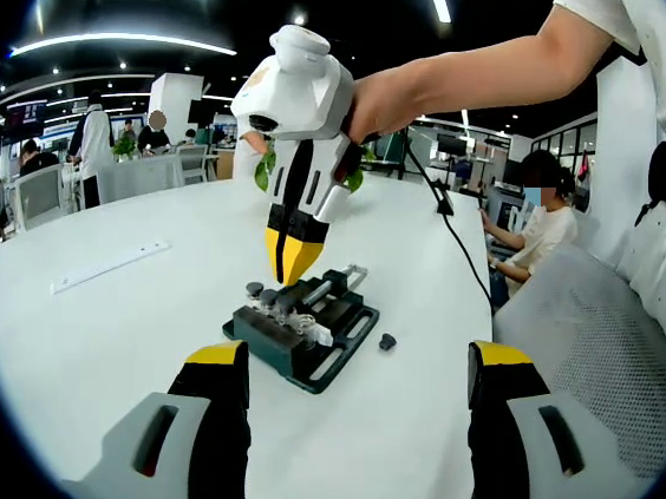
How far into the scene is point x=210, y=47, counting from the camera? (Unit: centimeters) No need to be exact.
The camera is separated from point x=210, y=47 by 302 centimeters.
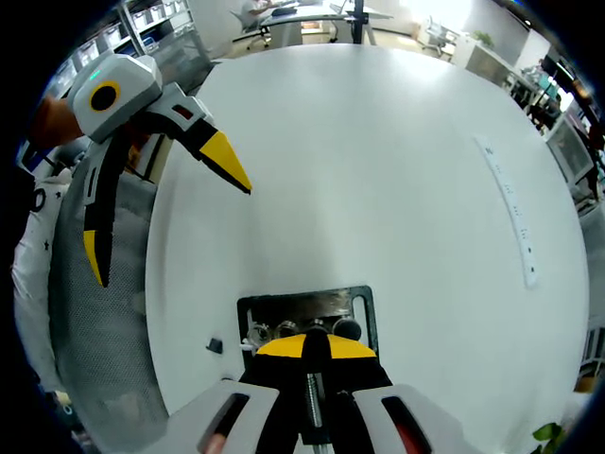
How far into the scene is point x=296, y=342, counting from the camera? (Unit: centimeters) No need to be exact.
The camera is separated from point x=296, y=342 by 9 centimeters.
